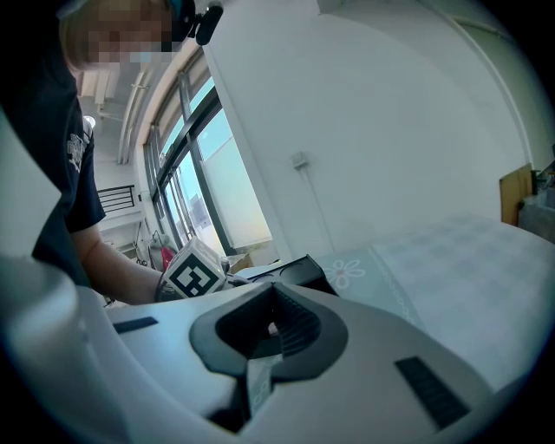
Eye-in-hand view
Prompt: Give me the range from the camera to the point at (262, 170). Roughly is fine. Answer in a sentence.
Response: Relative to the camera, the point at (262, 170) sits at a depth of 84 cm.

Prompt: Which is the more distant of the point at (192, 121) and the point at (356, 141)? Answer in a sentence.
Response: Of the point at (192, 121) and the point at (356, 141), the camera is farther from the point at (192, 121).

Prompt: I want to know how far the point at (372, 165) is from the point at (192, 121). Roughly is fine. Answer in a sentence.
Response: Taking depth into account, the point at (372, 165) and the point at (192, 121) are 207 cm apart.

